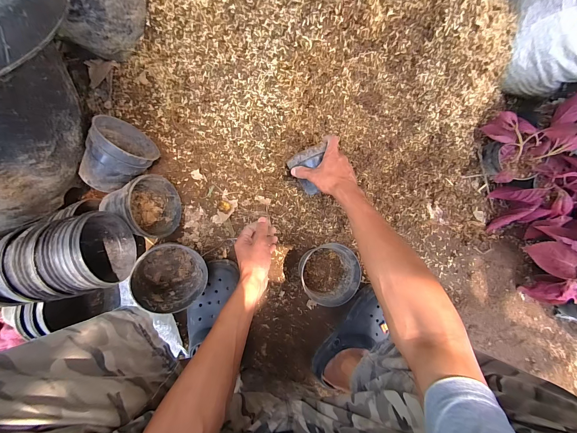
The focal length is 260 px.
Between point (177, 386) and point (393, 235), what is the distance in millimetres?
333

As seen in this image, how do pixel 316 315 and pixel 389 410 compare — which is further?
pixel 316 315

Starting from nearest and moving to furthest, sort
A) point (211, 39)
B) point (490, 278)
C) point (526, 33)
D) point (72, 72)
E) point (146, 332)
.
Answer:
point (146, 332)
point (211, 39)
point (526, 33)
point (72, 72)
point (490, 278)

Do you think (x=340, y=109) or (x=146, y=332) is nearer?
(x=146, y=332)

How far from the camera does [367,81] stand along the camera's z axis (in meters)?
0.511

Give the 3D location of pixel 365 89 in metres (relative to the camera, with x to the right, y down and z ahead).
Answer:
(0.156, -0.259, 0.527)

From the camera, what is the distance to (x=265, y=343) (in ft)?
2.031

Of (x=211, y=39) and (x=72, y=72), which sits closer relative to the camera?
(x=211, y=39)

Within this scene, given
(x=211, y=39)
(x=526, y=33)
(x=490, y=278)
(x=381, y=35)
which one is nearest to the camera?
(x=381, y=35)

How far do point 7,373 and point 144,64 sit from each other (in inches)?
23.40

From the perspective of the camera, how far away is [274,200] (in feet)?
1.995

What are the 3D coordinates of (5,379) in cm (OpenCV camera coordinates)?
(-24.7, 14.2, 22.6)

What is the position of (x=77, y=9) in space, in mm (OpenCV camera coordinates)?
(-359, -351, 439)

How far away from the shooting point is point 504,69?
1.971 ft

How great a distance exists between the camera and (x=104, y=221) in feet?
1.487

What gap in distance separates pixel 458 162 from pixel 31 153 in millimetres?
890

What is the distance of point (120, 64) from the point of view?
588mm

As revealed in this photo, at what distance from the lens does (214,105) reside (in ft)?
1.753

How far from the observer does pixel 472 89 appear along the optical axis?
54.6 centimetres

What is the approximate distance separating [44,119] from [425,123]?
0.735 m

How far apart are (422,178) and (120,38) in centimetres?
74.1

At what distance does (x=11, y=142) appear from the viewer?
36.4 cm

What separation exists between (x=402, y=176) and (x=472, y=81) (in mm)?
234
